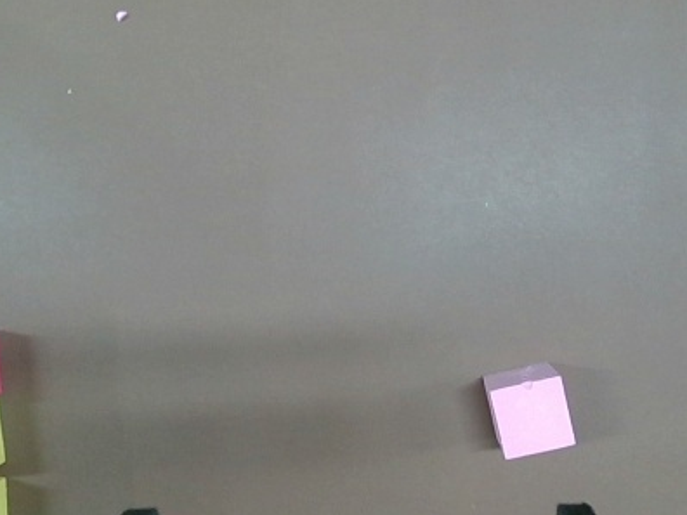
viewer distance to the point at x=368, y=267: 24 inches
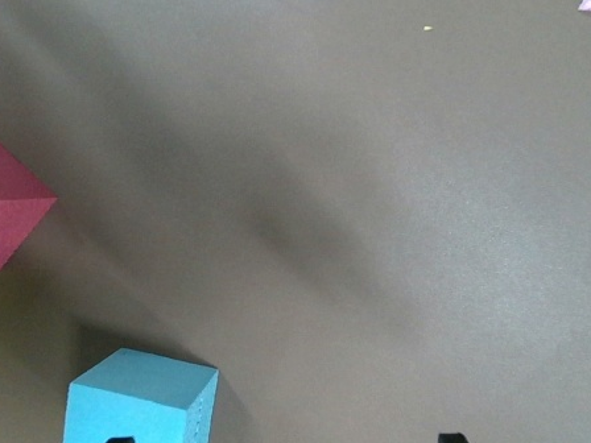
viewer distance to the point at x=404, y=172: 11 inches
